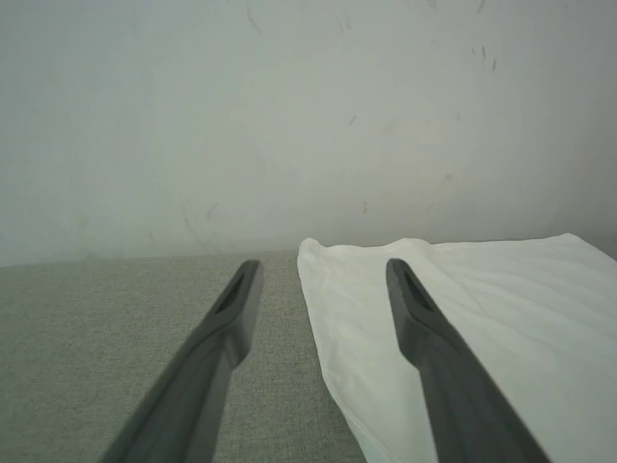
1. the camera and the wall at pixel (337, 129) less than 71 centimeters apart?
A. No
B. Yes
B
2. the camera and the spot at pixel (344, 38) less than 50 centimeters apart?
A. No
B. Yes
B
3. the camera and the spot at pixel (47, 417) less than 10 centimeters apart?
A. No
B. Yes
A
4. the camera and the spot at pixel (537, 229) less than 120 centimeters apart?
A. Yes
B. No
A
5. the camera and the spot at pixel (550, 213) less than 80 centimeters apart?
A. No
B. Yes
B
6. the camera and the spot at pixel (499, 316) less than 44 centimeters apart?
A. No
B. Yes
B
